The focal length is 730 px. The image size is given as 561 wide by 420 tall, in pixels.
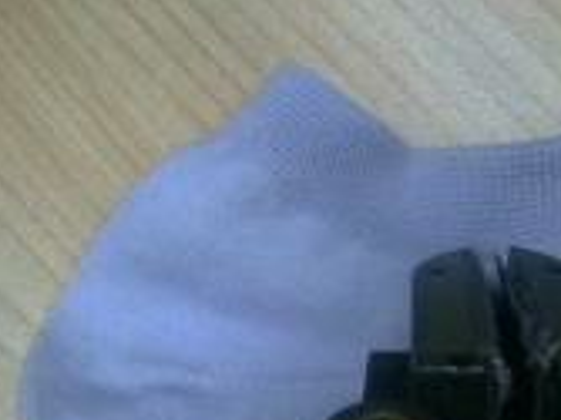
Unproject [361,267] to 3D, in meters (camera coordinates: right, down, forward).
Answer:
(0.011, 0.008, 0.097)

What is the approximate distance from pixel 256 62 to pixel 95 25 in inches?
1.14

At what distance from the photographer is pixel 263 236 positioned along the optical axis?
0.115 metres

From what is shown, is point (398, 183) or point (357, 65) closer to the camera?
point (398, 183)

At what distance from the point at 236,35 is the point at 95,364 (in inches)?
2.36

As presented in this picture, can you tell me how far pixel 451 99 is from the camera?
123mm

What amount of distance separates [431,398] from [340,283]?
0.029 meters

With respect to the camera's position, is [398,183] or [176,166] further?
[176,166]

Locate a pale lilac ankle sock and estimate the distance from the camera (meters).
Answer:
(260, 297), 0.111 meters

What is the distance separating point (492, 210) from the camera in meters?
0.097

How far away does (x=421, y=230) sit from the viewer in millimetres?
98

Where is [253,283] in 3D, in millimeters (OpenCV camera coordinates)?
(-4, 11, 112)

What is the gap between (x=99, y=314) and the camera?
0.373 ft

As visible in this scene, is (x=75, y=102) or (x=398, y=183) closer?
(x=398, y=183)

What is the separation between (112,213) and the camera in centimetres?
11.9

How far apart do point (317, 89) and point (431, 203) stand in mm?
30

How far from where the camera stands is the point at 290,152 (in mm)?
117

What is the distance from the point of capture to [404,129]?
12.2cm
